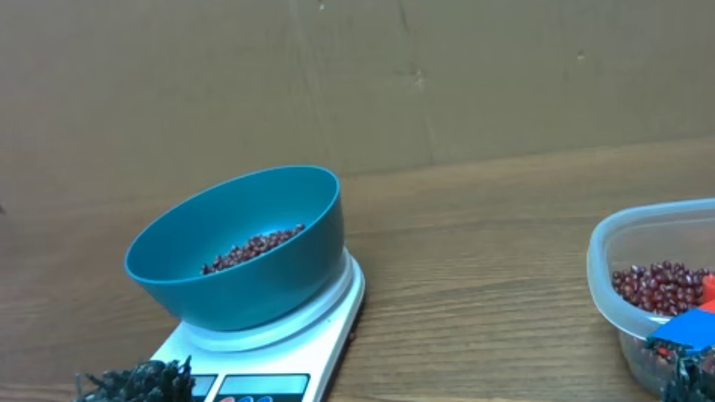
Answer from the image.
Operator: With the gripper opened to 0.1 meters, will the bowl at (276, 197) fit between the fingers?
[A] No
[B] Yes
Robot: [A]
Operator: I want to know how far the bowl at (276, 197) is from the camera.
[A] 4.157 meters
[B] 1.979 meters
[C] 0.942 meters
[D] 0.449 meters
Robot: [D]
